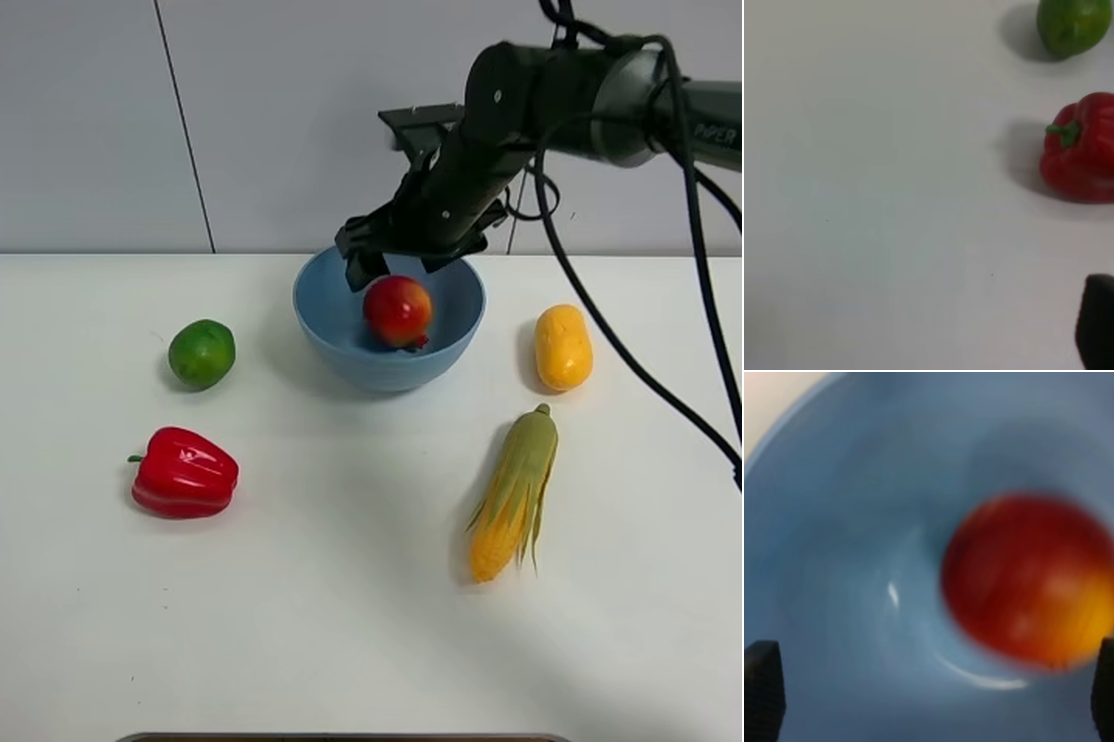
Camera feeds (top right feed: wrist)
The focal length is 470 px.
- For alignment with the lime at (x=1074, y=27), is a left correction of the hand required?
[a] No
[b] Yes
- [a] No
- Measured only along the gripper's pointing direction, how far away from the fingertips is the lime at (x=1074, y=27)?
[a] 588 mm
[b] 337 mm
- [b] 337 mm
